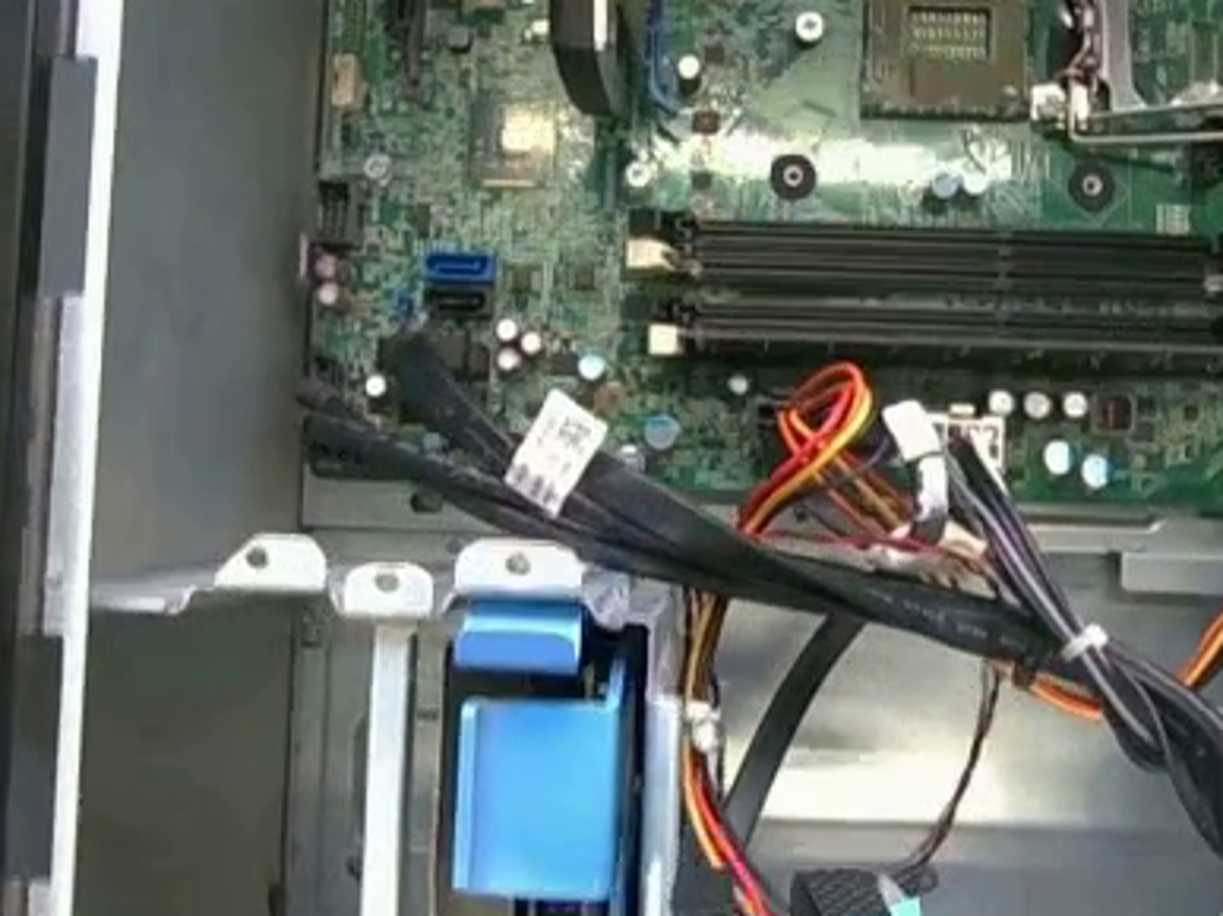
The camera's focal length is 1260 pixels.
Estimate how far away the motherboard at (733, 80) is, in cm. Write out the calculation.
Actual size ≈ 22.0 cm
Edges: (322, 69), (1210, 94)
Size in pixels = √((1210 - 322)² + (94 - 69)²) = 888 px
Distance = focal length × actual size / size in pixels = 1260 × 22.0 / 888 = 31.2 cm
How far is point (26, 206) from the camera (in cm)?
16.1
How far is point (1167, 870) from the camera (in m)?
0.322
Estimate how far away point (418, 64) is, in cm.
31.9
